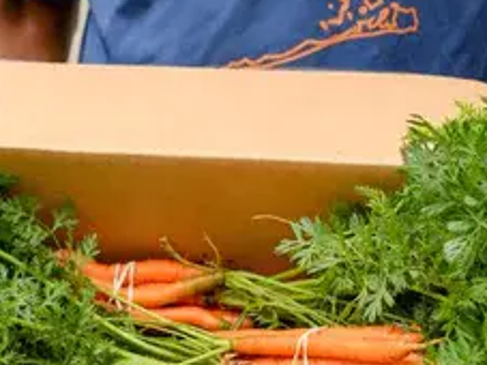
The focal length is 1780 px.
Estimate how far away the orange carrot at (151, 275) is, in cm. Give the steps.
Opposite edges: (87, 278), (217, 274)
Actual span ≈ 13.6 cm
Span in pixels = √((217 - 87)² + (278 - 274)²) = 130 px
Distance from the camera = focal length × actual span / span in pixels = 1780 × 13.6 / 130 = 186.2 cm
